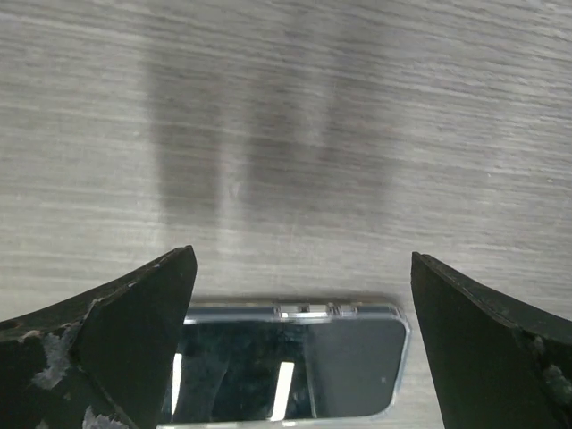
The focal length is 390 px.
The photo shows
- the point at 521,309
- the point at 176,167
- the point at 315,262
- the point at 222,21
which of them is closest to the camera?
the point at 521,309

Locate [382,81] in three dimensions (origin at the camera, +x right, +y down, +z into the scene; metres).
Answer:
(0.041, -0.056, 0.162)

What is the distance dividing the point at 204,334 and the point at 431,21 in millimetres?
176

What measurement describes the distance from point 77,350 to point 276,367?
145 millimetres

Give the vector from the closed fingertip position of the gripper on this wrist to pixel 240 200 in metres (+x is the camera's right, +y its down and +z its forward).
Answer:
(-0.026, -0.024, 0.028)

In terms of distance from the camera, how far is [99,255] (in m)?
0.182

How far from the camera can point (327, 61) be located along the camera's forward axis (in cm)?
15.7

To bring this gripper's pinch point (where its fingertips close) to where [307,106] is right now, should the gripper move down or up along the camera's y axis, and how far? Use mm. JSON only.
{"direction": "up", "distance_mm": 63}

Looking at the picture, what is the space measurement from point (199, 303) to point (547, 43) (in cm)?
20.0

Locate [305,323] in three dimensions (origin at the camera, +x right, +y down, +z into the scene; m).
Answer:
(0.010, 0.056, 0.200)

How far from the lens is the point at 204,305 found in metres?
0.197

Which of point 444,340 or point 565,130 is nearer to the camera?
point 444,340

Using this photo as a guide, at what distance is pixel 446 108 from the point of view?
168mm

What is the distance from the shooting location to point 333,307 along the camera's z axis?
200 millimetres

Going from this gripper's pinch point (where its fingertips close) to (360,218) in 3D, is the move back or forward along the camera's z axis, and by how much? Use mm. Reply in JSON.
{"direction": "forward", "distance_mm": 37}

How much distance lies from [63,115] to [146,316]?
3.78 inches

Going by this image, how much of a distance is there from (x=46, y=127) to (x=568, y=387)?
18.4 cm

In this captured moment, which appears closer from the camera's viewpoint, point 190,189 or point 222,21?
point 222,21

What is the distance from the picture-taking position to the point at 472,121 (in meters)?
0.171

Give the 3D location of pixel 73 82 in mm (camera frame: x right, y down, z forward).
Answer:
(-82, -51, 153)

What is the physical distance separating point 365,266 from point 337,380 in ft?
0.226

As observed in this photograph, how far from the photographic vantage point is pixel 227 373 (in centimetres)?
20.6

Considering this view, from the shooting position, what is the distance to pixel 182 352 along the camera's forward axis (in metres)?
0.198

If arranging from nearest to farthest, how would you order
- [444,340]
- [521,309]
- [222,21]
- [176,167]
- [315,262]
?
1. [521,309]
2. [444,340]
3. [222,21]
4. [176,167]
5. [315,262]

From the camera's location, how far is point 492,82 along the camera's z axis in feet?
0.541

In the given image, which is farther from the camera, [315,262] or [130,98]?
[315,262]

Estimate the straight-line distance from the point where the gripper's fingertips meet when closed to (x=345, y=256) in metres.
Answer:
0.050
